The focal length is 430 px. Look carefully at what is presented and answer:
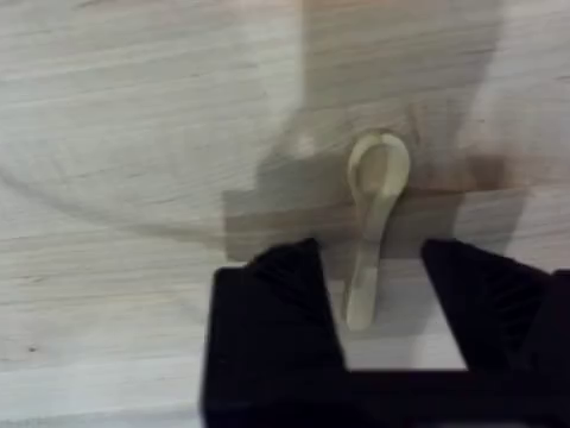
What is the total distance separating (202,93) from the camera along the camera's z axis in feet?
0.54

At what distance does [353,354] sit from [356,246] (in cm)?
7.9

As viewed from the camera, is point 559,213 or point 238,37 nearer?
point 238,37

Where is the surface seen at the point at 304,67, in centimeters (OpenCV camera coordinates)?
(0.7, -5.4, 16.1)

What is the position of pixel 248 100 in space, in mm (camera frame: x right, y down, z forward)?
(-14, -44, 167)

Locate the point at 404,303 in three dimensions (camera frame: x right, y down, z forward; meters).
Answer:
(0.063, 0.047, 0.230)

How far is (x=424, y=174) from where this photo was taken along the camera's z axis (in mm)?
188

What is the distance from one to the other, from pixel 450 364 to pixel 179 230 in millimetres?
178

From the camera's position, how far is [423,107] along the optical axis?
17.2 centimetres

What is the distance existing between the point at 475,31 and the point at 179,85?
0.357 ft

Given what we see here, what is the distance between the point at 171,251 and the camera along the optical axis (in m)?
0.20

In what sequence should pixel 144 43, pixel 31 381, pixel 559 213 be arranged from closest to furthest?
pixel 144 43
pixel 559 213
pixel 31 381

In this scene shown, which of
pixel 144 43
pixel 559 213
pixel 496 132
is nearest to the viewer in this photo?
pixel 144 43

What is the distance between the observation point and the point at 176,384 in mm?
259

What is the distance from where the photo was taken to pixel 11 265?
20.5 cm

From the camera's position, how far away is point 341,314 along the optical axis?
0.23m

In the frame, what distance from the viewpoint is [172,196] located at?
18.9cm

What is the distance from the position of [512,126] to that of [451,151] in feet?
0.08

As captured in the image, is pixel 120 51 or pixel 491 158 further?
pixel 491 158

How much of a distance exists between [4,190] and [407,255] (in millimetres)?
185

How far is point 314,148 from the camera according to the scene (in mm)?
179

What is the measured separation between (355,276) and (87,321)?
0.14 m
